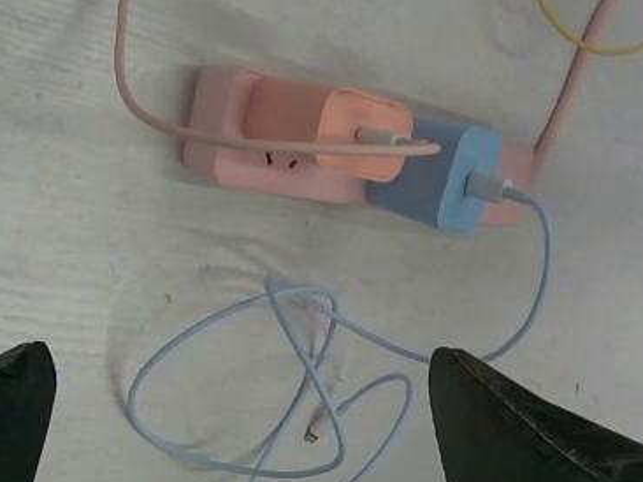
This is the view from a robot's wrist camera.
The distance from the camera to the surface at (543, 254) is 470 millimeters.
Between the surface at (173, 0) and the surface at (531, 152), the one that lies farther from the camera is the surface at (531, 152).
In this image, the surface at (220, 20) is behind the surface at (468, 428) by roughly 147 millimeters.
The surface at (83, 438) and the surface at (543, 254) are 324 millimeters apart.
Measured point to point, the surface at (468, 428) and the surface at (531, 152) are 284 millimeters apart.
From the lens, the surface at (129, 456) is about 285 millimeters away.
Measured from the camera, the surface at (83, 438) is 268 millimeters away.
